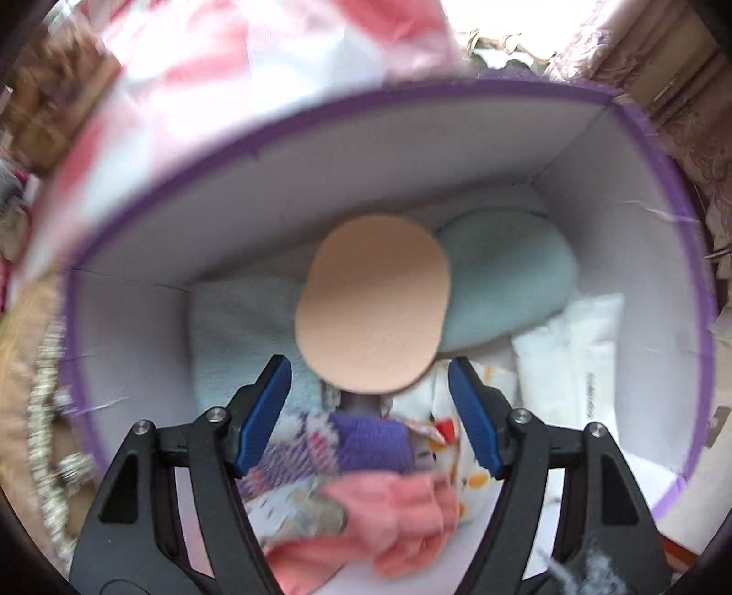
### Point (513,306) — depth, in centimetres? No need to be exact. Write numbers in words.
fourteen centimetres

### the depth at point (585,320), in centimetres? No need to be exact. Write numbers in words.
thirteen centimetres

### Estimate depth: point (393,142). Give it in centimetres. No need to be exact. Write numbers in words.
eight centimetres

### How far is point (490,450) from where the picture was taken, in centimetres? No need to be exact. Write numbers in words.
seven centimetres

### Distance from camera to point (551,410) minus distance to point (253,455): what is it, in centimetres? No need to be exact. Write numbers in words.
seven centimetres

